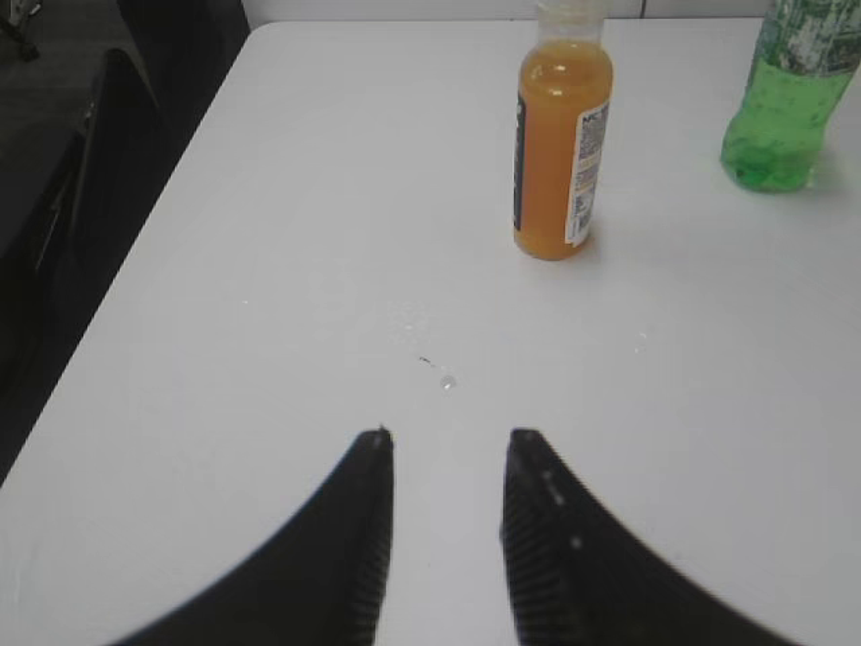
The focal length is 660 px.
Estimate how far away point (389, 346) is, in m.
0.42
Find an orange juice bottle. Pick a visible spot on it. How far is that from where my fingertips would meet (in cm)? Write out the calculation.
Where the fingertips would meet: at (446, 481), depth ~ 12.0 cm
Orange juice bottle: at (558, 150), depth ~ 37.2 cm
Ahead = object depth - fingertip depth = 37.2 - 12.0 = 25.2 cm
Right of the fingertips ~ 6.8 cm
Down from the fingertips ~ -11.8 cm
Straight-line distance = sqrt(ahead**2 + right**2 + down**2) = sqrt(25.2**2 + 6.8**2 + (-11.8)**2) = 28.6 cm
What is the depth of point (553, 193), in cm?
40.1
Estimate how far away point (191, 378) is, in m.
0.41
